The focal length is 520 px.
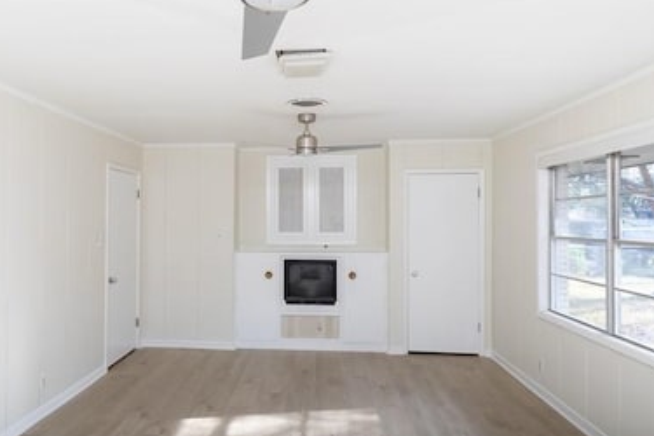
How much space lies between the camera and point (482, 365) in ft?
18.4

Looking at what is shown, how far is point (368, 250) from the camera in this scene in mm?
6341

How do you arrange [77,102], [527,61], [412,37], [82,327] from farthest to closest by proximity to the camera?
[82,327] → [77,102] → [527,61] → [412,37]

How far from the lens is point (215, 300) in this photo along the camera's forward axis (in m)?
6.02

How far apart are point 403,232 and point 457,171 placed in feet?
2.89

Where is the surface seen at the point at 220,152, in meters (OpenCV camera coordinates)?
(-1.26, -0.76, 6.01)

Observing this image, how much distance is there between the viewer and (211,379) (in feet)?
16.0

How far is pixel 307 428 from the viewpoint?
380 centimetres

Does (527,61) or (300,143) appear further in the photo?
(300,143)

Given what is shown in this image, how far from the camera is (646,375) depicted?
3271 millimetres

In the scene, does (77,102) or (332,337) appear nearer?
(77,102)

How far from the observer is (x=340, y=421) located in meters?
3.96

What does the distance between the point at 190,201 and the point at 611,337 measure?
4.26 m

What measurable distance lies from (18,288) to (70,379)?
3.84 ft

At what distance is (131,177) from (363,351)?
10.7ft

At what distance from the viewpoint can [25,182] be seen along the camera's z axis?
3.45 meters

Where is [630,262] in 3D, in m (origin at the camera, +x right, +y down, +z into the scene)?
(1.93, 0.29, 3.67)

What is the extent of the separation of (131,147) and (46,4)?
12.2 ft

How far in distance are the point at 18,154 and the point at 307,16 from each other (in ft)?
7.71

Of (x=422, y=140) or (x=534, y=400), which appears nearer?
(x=534, y=400)

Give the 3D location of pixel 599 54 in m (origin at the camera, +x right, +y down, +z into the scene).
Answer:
(1.41, -0.86, 2.98)

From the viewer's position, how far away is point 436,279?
5.99 metres

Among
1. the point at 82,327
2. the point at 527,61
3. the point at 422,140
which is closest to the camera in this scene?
the point at 527,61
